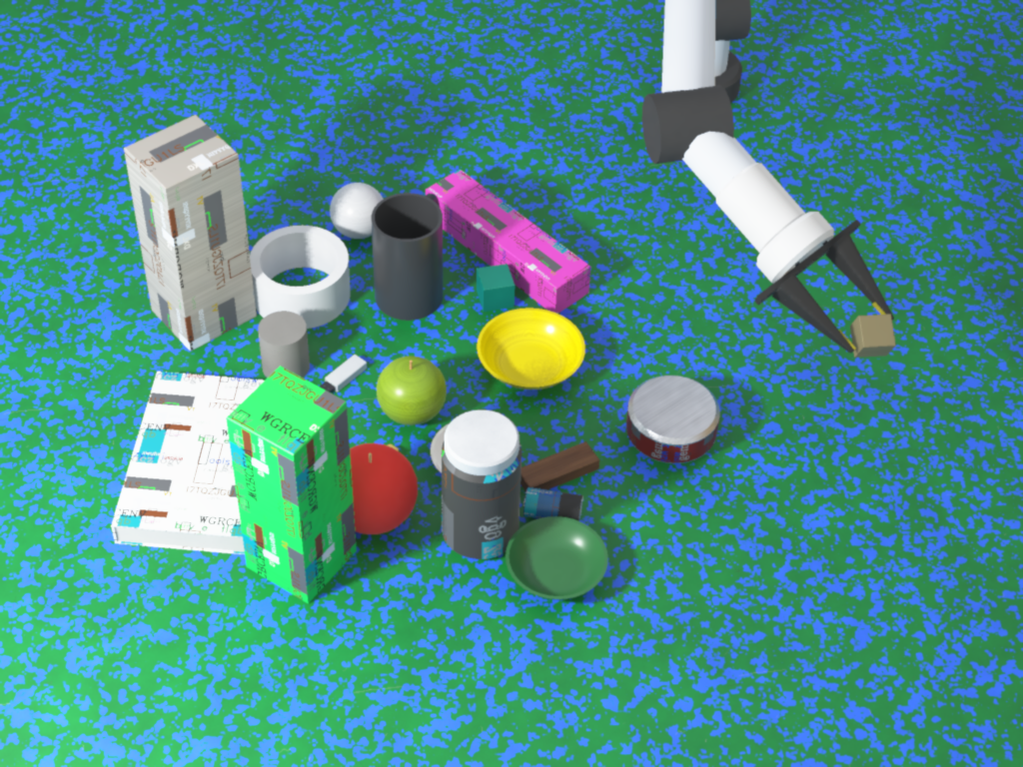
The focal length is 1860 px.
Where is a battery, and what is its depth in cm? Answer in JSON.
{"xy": [551, 504], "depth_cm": 165.2}
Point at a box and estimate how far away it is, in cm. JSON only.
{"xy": [511, 243], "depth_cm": 185.4}
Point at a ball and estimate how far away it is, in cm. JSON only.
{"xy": [354, 210], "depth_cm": 186.7}
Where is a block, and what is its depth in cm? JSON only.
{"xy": [872, 336], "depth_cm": 165.2}
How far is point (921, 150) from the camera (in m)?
2.022
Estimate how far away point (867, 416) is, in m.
1.762
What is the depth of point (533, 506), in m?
1.654
